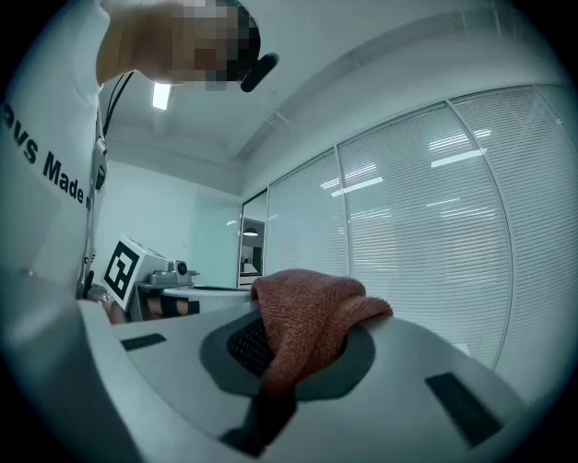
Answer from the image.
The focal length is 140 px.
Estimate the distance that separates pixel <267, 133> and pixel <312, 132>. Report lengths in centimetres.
119.0 cm.
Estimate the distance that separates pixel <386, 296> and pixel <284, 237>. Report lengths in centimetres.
110.5 cm.
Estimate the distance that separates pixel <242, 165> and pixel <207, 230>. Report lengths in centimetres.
152.4 cm.
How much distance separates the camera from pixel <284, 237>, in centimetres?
153.7 cm.
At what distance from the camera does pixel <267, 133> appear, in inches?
87.0 in.
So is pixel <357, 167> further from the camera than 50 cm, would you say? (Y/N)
Y.
